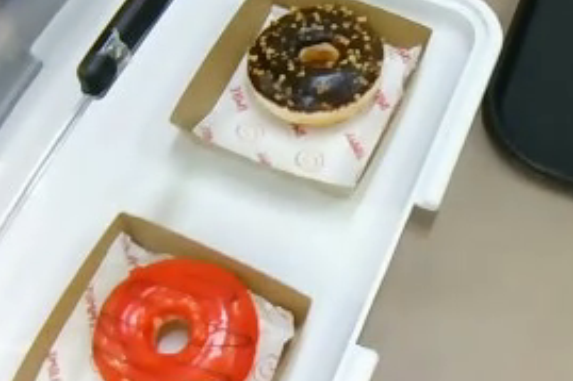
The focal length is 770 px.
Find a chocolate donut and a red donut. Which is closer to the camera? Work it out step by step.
Chocolate donut: pixel (318, 58), depth ≈ 51.5 cm
Red donut: pixel (199, 296), depth ≈ 41.4 cm
Compare the depths: 41.4 < 51.5
Closer to the camera: red donut
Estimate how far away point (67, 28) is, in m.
0.317
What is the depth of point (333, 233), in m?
0.478
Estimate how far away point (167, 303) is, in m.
0.412
